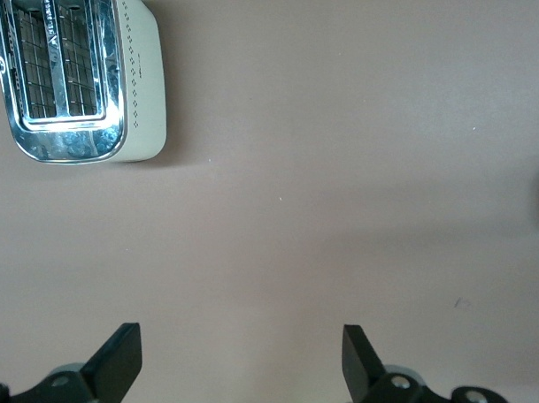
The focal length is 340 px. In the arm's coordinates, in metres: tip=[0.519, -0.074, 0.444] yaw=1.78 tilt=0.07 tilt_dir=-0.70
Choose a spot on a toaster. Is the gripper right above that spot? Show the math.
Toaster: at (80, 61)
Going straight down, the gripper lands at: (271, 217)
Offset right in the image ≈ -0.237 m
Offset up in the image ≈ 0.226 m
Image right, in the arm's axes = (cos(yaw), sin(yaw)) = (cos(1.78), sin(1.78)) = (-0.208, 0.978)
Image up, in the arm's axes = (-sin(yaw), cos(yaw)) = (-0.978, -0.208)
Move = offset right · image right + offset up · image up = -0.237 · (-0.208, 0.978) + 0.226 · (-0.978, -0.208) = (-0.172, -0.279) m
Target = tip + move = (0.519, -0.074) + (-0.172, -0.279) = (0.347, -0.353) m
Distance to move = √((-0.172)² + (-0.279)²) = 0.328 m
Lined up (within 0.02 m)? 0.328 ≥ 0.02, so no
